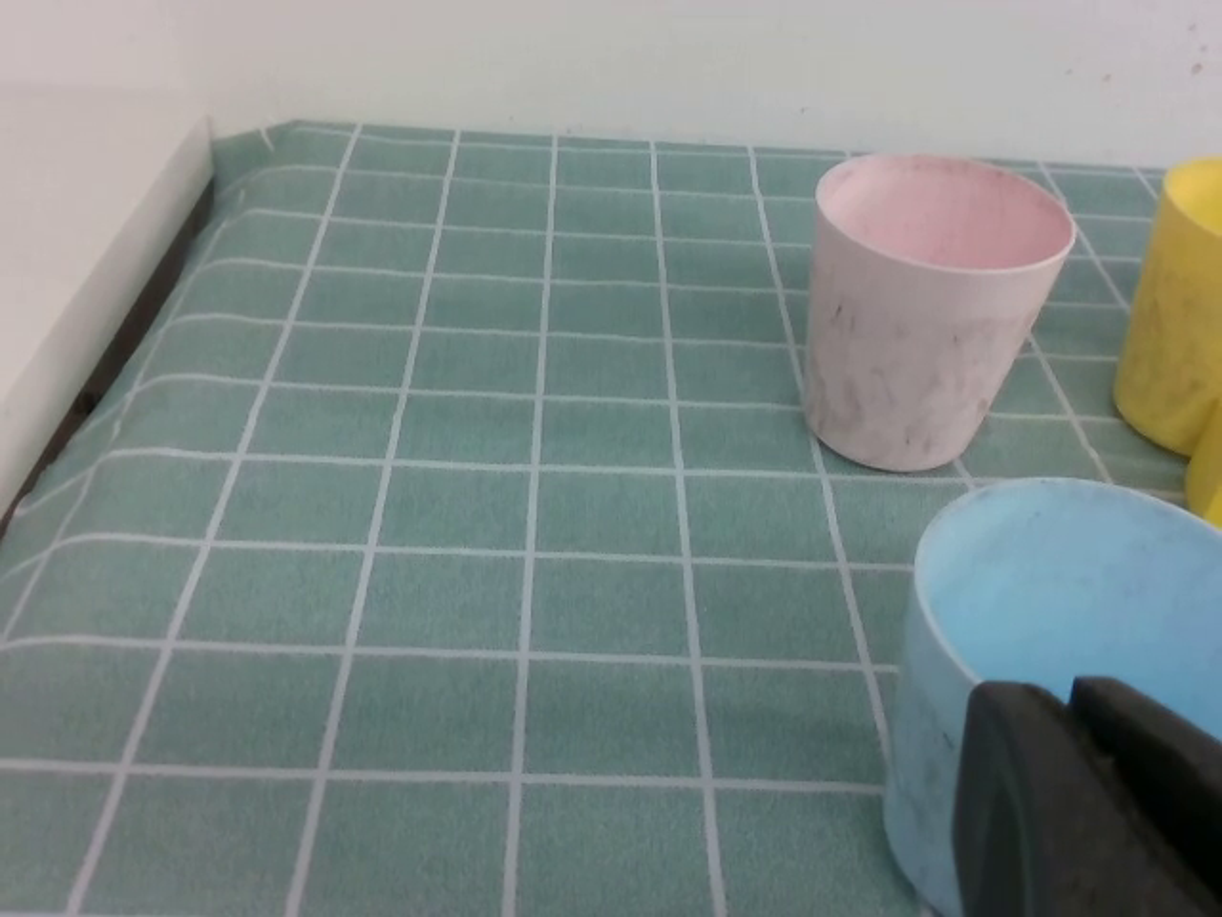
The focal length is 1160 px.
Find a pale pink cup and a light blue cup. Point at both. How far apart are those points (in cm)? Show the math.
Pale pink cup: pixel (936, 339), depth ≈ 35.4 cm
Light blue cup: pixel (1051, 581), depth ≈ 27.3 cm
Gap across the image ≈ 6.6 cm
Depth gap = 35.4 − 27.3 = 8.1 cm
Straight-line distance = √(gap across the image² + depth gap²) = √(6.6² + 8.1²) = 10.4 cm
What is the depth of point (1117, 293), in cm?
52.2
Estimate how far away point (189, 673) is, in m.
0.32
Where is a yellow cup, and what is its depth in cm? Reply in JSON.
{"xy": [1169, 377], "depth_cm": 41.0}
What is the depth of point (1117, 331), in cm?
49.6
